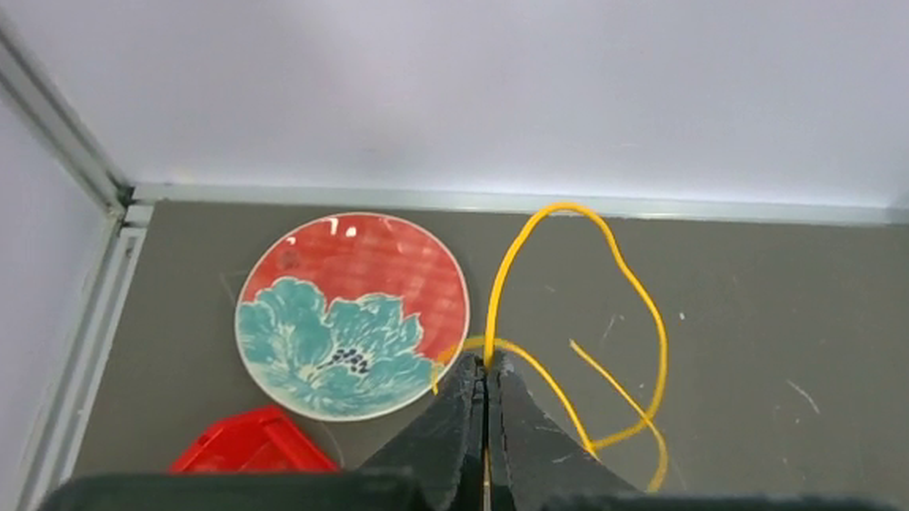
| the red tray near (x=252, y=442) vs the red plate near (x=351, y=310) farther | red plate |
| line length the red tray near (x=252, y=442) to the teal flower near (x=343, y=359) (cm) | 11 |
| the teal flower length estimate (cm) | 18 |
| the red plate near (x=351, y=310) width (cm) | 22 |
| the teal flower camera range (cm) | 58 |
